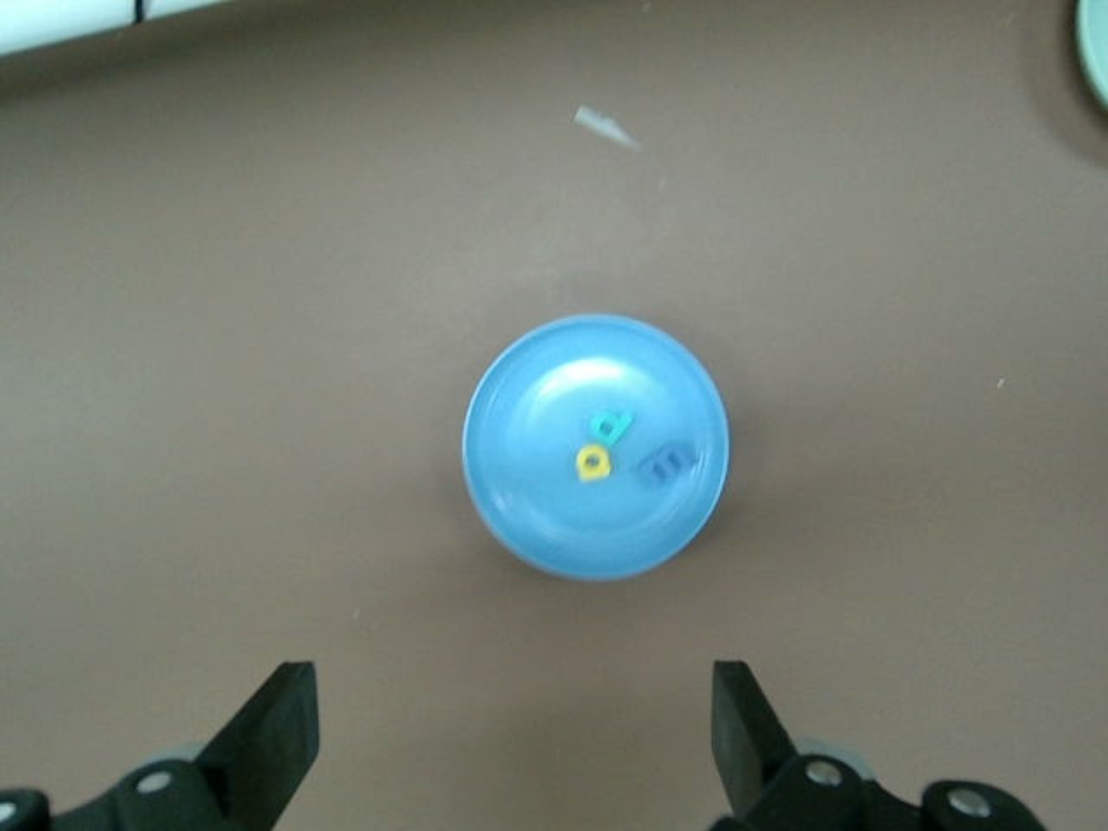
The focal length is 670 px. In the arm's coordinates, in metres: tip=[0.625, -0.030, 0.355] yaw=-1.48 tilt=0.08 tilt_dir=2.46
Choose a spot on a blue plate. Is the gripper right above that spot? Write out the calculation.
Blue plate: pixel (594, 440)
Spot straight below the gripper: (572, 435)
Gap right in the picture ≈ 0.017 m
Gap up in the picture ≈ -0.005 m
Picture right, in the arm's axes = (cos(yaw), sin(yaw)) = (cos(-1.48), sin(-1.48)) = (0.091, -0.996)
Picture up, in the arm's axes = (-sin(yaw), cos(yaw)) = (0.996, 0.091)
Move = gap right × picture right + gap up × picture up = 0.017 × (0.091, -0.996) + (-0.005) × (0.996, 0.091) = (-0.003, -0.017) m
Goal = tip + move = (0.625, -0.030) + (-0.003, -0.017) = (0.622, -0.047) m
Distance to move = √((-0.003)² + (-0.017)²) = 0.017 m
Lined up (within 0.02 m)? 0.017 < 0.02, so yes
